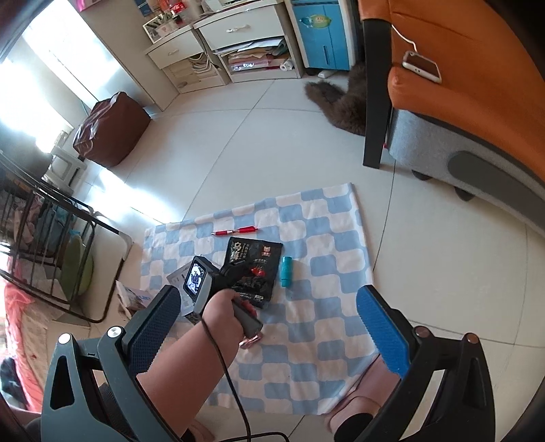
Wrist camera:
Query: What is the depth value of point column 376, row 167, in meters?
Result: The depth is 0.507 meters.
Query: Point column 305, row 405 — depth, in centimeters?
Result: 34.4 centimeters from the camera.
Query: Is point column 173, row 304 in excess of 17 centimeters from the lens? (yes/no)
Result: no
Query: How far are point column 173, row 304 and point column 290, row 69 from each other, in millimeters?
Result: Close to 1000 millimeters.
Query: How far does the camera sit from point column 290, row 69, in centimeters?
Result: The camera is 74.1 centimeters from point column 290, row 69.
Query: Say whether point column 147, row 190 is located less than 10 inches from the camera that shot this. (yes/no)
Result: no
